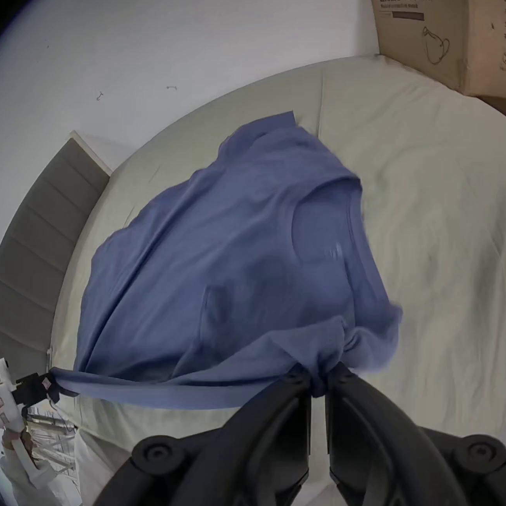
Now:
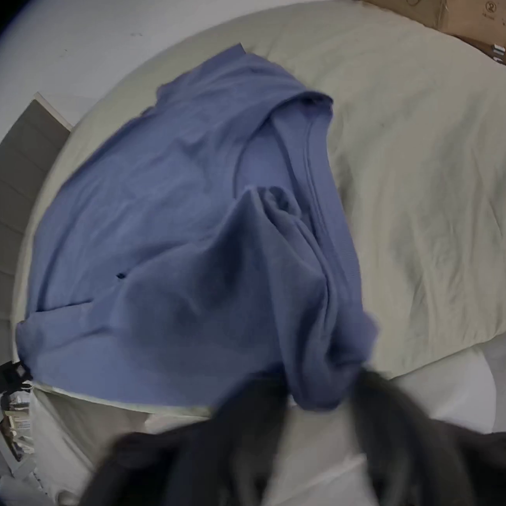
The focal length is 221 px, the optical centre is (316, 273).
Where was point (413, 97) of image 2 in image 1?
[457, 216]
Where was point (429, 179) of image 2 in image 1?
[466, 314]
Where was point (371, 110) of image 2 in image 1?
[423, 240]
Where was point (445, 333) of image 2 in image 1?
[465, 429]
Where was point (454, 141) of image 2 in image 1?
[489, 267]
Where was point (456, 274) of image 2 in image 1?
[478, 389]
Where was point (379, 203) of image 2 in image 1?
[429, 341]
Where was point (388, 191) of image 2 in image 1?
[436, 330]
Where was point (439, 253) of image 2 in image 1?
[467, 375]
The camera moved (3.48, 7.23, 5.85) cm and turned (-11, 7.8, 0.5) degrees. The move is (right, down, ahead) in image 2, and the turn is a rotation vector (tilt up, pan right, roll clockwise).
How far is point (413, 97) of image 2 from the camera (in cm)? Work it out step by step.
In image 1: (457, 216)
Lens distortion: too large to triangulate
Depth ≈ 17.1 cm
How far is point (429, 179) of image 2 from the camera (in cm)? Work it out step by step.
In image 1: (466, 314)
Lens distortion: too large to triangulate
Depth ≈ 14.4 cm
